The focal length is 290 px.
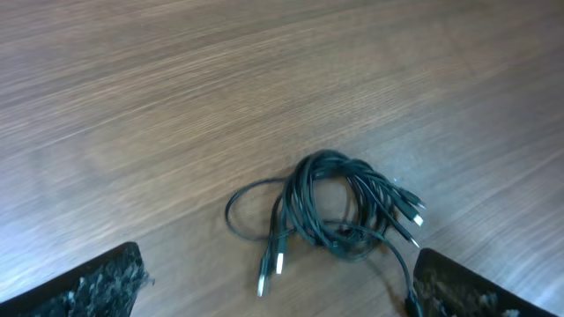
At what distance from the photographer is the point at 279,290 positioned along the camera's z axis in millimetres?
239

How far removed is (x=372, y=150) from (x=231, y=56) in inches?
7.01

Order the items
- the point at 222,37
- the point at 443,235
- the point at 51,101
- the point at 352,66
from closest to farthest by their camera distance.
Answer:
the point at 51,101, the point at 443,235, the point at 222,37, the point at 352,66

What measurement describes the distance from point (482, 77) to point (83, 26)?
1.522 ft

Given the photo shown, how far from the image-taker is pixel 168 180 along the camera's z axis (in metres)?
0.250

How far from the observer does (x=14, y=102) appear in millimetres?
246

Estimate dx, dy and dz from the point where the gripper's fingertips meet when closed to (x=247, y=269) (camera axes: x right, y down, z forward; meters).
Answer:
(-0.029, 0.058, 0.144)

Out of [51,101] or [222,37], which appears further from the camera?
[222,37]

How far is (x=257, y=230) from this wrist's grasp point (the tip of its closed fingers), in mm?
159

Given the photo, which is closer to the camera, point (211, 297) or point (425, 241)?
point (211, 297)

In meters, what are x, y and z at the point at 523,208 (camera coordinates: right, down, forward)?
(0.266, 0.054, 0.312)

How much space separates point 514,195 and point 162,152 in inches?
14.72

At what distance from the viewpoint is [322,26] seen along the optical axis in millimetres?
340

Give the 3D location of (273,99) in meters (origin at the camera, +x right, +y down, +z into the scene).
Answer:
(-0.009, -0.061, 0.295)

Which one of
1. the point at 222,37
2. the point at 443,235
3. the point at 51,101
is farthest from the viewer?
the point at 222,37

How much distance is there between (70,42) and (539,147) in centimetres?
53.2

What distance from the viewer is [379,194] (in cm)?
27.3

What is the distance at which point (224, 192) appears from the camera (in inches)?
10.06

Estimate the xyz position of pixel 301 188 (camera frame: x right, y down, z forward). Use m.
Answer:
(0.017, 0.026, 0.251)

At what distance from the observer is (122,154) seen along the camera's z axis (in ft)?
0.817

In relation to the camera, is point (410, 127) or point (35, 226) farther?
point (410, 127)

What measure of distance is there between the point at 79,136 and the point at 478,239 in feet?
1.292

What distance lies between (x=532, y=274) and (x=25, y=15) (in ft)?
1.854

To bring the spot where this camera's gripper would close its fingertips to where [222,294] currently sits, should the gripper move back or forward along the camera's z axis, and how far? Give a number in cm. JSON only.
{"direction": "forward", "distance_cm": 13.4}

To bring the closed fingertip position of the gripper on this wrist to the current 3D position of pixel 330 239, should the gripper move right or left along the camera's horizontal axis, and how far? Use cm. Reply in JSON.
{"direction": "right", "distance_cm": 4.2}

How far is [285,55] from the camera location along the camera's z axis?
1.038ft

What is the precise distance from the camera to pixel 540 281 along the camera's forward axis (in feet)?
0.946
